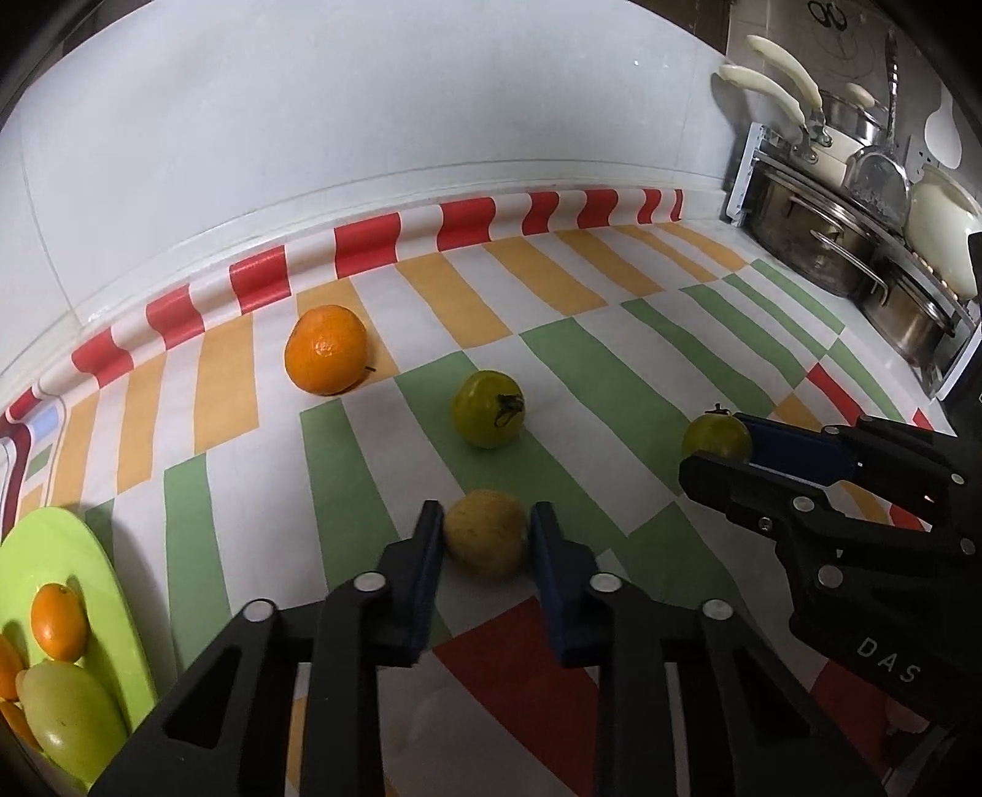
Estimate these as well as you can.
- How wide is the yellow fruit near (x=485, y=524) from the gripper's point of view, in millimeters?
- 24 mm
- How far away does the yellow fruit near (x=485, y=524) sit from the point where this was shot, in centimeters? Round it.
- 11 cm
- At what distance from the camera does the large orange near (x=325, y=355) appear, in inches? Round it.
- 6 in
